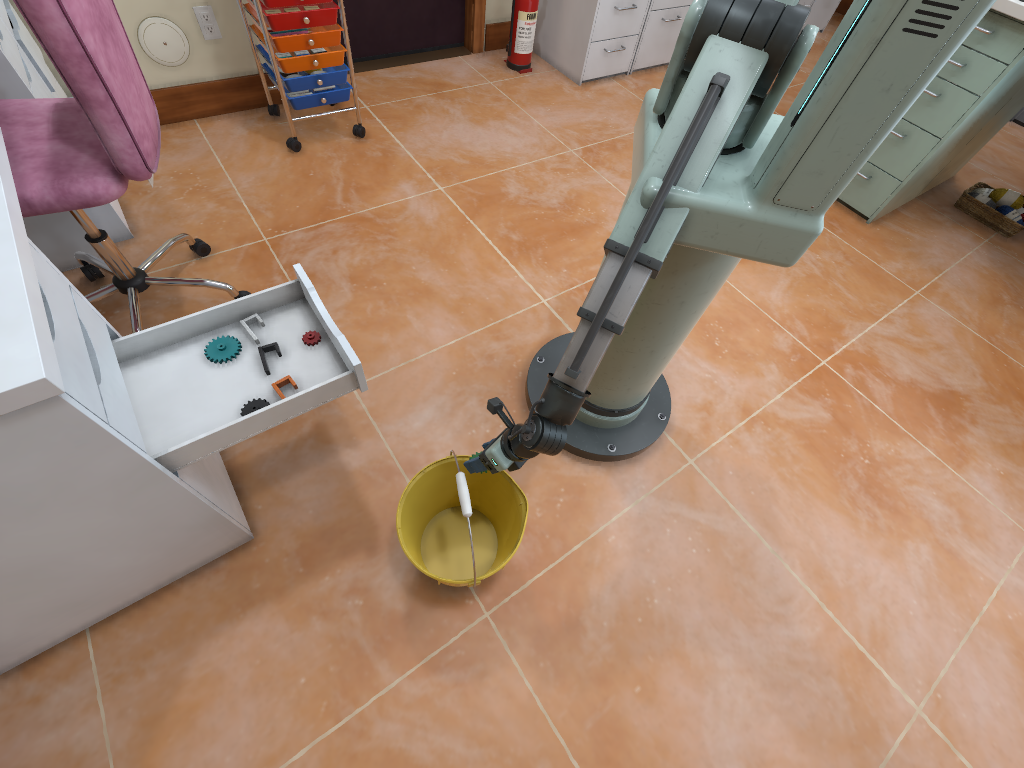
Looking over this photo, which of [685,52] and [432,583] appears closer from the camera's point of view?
[685,52]

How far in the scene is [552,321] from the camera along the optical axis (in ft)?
5.480

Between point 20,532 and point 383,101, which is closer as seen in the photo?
point 20,532

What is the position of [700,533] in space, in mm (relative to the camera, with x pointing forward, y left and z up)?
(1293, -539, -428)

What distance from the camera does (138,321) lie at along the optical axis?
131.4 cm

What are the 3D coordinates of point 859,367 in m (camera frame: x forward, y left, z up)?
(1.726, -1.328, 0.063)

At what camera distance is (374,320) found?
1.575 metres

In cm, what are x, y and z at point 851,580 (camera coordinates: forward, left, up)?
(127.0, -95.4, -55.2)

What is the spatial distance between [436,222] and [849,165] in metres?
1.555

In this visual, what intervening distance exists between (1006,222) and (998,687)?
237.2 cm

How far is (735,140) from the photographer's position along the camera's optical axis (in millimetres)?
745

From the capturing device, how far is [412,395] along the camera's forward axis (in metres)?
1.429

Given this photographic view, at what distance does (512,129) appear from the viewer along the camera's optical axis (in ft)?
7.793

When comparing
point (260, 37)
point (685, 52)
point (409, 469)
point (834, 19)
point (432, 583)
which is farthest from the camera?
point (834, 19)

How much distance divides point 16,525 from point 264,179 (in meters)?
1.669

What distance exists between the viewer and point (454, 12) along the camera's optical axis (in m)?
2.655

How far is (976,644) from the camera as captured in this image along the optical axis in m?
1.215

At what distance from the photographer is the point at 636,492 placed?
1339 millimetres

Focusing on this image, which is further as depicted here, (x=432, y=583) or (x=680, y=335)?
(x=432, y=583)

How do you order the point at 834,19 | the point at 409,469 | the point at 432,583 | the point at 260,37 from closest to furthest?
the point at 432,583 < the point at 409,469 < the point at 260,37 < the point at 834,19

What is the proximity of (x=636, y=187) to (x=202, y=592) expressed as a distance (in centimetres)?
127.7

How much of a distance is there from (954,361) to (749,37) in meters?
1.893

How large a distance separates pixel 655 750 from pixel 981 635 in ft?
3.254
